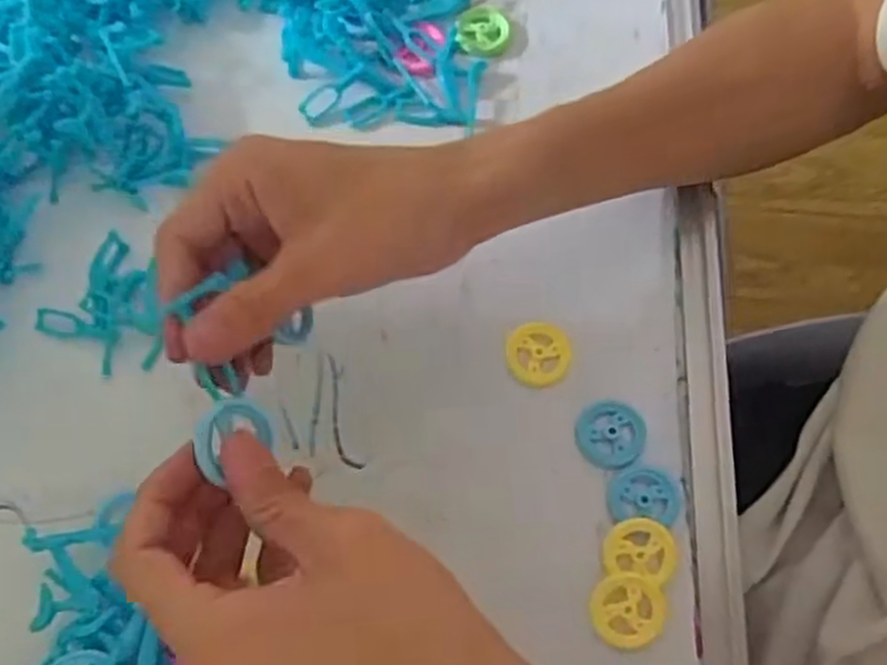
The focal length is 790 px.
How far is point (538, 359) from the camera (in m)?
0.357
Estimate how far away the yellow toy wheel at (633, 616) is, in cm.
31.9
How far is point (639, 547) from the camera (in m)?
0.324
